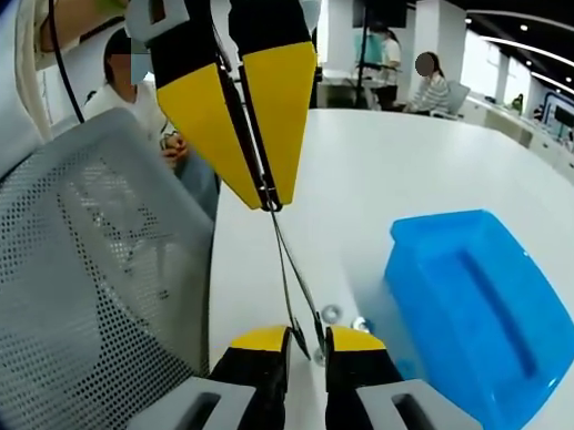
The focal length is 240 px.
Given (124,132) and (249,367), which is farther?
(124,132)

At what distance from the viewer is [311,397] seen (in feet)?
0.364

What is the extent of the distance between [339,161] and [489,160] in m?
0.415

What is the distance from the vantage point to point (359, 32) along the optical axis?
1.389 metres

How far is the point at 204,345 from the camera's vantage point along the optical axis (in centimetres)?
16.1

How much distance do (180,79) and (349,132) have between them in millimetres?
469

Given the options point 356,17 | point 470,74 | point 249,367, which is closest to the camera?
point 249,367

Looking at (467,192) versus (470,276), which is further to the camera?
(467,192)

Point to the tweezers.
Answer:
[299, 275]

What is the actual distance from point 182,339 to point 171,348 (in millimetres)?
14

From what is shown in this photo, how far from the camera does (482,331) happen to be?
0.121m

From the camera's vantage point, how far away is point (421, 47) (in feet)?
8.196

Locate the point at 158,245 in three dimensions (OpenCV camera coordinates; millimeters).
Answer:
(-108, 25, 174)

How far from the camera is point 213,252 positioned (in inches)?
8.17

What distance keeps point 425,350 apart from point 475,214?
0.434ft

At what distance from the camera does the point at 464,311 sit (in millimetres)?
139

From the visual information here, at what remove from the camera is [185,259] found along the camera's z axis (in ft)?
0.646

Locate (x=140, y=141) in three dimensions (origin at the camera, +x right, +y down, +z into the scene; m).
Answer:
(-0.134, -0.066, 0.175)
